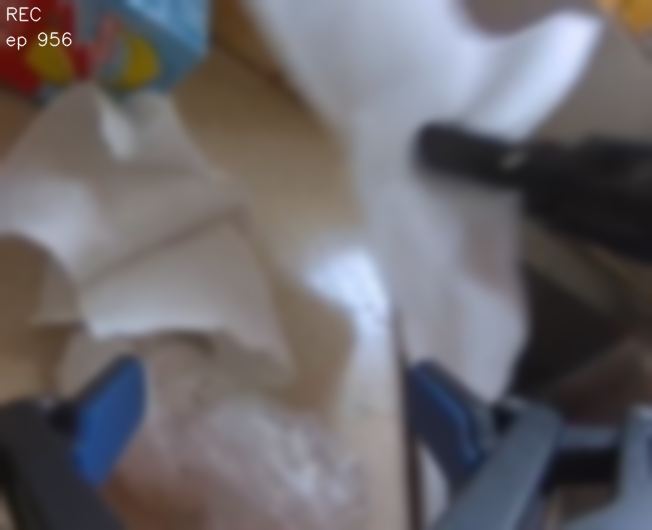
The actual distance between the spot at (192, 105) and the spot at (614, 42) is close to 37 cm.
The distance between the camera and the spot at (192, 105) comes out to 30 cm.
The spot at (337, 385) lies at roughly 27 cm from the camera.
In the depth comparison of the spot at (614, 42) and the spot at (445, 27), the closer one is the spot at (445, 27).
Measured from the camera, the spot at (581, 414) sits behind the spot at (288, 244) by 34 cm.
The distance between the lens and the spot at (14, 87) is 22 cm.
